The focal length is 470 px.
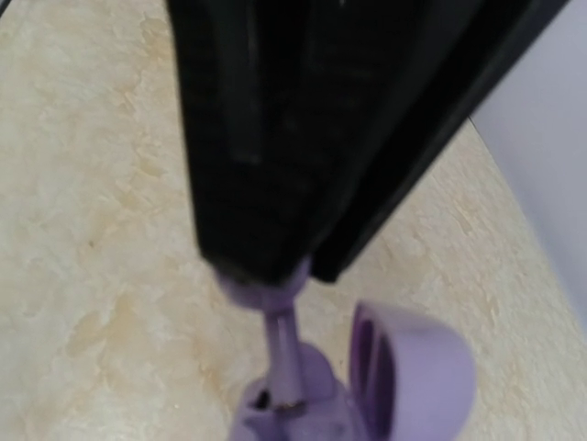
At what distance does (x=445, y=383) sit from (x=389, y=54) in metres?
0.05

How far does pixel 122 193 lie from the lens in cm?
29.4

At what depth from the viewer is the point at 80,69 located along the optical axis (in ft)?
1.12

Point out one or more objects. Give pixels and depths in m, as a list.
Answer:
- lilac charging case [303, 409]: 0.079 m

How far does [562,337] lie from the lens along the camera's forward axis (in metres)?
0.51

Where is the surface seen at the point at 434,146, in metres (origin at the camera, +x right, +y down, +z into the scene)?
(0.021, -0.011, 0.067)

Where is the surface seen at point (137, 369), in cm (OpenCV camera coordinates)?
(-7.9, 7.7, 23.1)

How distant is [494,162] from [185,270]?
61.9 cm

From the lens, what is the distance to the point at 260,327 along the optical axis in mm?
291

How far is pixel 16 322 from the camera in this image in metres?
0.21

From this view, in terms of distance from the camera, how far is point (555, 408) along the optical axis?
0.41m

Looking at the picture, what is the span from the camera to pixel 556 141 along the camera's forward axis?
68.8cm

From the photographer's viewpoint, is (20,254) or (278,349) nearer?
(278,349)

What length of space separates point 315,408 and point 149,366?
17.9 centimetres

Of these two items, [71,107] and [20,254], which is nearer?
[20,254]

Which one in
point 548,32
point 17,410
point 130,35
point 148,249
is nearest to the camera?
point 17,410

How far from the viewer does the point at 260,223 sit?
0.06 m

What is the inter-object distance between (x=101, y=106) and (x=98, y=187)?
0.08m
